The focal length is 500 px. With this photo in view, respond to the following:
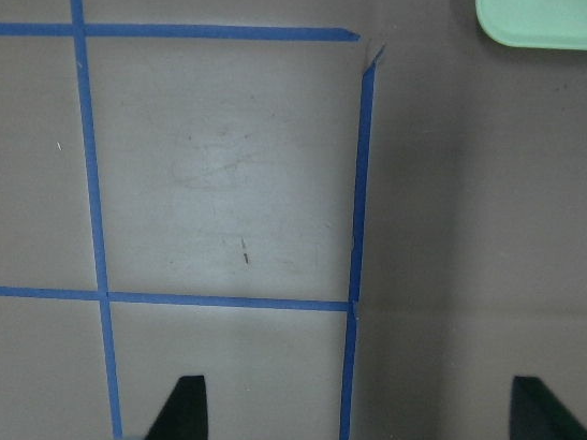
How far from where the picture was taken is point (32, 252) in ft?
1.555

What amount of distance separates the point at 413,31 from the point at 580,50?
0.134 meters

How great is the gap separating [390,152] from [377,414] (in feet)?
0.860

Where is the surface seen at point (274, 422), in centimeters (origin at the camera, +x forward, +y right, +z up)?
(50.4, -2.0, -20.6)

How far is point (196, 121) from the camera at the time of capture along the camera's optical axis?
1.412 feet

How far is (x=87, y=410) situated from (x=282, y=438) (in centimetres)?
20.4

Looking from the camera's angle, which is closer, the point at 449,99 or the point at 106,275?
the point at 449,99

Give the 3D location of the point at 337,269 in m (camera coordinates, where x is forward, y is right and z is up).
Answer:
(0.457, 0.041, -0.046)

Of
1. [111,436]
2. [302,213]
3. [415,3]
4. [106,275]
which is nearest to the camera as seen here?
[415,3]

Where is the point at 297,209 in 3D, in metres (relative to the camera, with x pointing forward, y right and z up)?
(0.444, 0.004, 0.009)

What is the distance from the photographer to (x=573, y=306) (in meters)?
0.449

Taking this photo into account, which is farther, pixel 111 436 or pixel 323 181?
pixel 111 436

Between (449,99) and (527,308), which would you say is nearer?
(449,99)

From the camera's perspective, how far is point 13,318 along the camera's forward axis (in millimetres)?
493

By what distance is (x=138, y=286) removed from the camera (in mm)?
475

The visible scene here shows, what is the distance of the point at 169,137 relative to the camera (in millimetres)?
436

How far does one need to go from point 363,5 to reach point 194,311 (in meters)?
0.309

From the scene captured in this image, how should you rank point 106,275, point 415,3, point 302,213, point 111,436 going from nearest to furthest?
1. point 415,3
2. point 302,213
3. point 106,275
4. point 111,436

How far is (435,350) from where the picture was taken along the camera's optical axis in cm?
47.1

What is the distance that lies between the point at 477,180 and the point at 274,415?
0.993ft

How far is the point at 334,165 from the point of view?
0.432 metres

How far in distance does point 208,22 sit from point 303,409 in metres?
0.371

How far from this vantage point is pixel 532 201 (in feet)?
1.403
